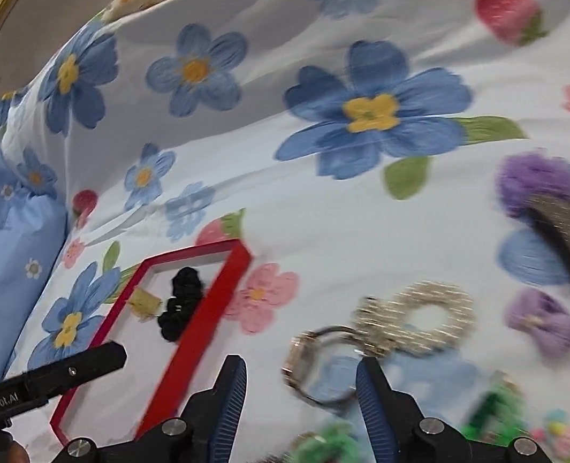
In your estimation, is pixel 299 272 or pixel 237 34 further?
pixel 237 34

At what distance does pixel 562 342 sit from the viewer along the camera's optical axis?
0.13 metres

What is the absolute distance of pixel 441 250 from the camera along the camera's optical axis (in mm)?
242

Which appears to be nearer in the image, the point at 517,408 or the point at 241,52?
the point at 517,408

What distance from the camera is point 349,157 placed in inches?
15.35

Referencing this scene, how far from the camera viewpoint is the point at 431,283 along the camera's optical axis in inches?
8.45

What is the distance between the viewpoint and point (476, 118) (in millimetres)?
341

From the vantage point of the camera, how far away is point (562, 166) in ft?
0.67

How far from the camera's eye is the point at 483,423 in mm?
131

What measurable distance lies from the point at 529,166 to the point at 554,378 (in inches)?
7.07

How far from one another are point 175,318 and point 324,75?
0.40m

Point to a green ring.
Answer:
[327,453]

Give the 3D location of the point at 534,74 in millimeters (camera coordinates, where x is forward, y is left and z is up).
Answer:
(324, -340, 237)

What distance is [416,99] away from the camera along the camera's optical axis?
0.41 metres

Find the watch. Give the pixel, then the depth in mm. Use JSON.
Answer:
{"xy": [311, 372], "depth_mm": 220}

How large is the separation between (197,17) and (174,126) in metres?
0.20

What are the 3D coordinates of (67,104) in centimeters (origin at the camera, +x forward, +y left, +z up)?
(54.6, 45.4, 28.5)

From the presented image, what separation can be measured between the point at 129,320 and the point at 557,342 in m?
0.47

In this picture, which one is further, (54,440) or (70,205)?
(70,205)
